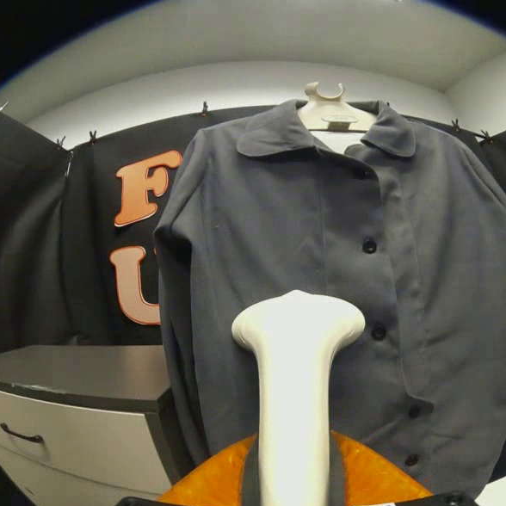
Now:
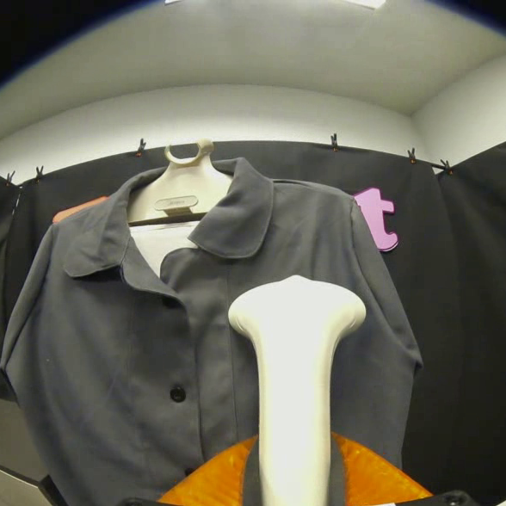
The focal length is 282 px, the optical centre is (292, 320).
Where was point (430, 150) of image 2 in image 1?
[468, 122]
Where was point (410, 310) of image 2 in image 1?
hidden
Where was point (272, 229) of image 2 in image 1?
[418, 144]
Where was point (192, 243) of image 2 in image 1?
[364, 143]
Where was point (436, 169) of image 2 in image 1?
[478, 137]
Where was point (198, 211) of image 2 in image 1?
[354, 128]
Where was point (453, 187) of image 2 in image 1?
[495, 153]
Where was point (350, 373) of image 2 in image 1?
[490, 241]
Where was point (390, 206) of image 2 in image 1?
hidden
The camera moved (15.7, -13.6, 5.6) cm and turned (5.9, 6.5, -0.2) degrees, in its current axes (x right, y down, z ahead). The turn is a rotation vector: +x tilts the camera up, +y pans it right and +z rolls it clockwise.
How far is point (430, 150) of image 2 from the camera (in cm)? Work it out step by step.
Same point in image 1: (468, 122)
Lens distortion: too large to triangulate
Estimated depth ≈ 133.7 cm
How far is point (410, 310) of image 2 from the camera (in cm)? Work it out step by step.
Same point in image 1: hidden, so can't triangulate
Estimated depth ≈ 99.5 cm
